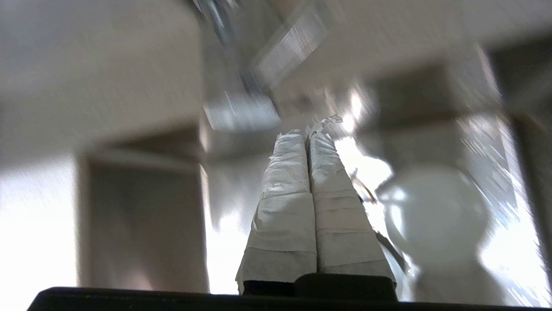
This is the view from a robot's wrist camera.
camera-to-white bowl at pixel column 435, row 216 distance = 14.3 in
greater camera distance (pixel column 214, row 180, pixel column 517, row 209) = pixel column 214, row 180
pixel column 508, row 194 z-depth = 13.5 in
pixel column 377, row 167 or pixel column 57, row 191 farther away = pixel column 377, row 167
